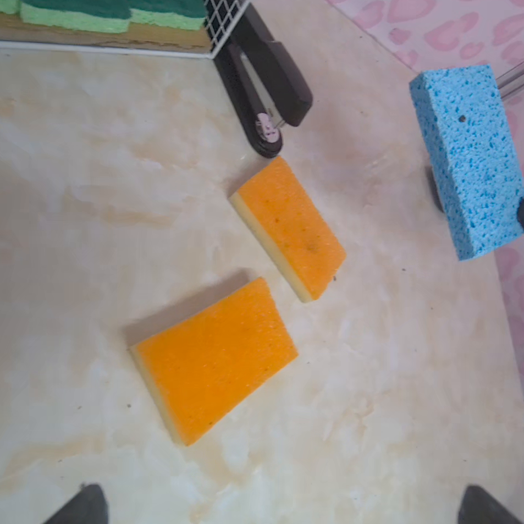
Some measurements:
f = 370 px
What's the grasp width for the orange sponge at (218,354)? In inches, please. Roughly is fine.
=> About 3 in
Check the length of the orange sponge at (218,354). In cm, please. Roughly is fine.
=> About 11 cm
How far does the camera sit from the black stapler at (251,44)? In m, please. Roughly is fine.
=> About 0.32 m
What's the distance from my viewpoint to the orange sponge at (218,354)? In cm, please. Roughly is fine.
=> About 27 cm
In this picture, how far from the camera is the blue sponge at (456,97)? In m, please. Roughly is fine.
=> About 0.25 m
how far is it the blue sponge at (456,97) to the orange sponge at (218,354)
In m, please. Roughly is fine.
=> About 0.23 m
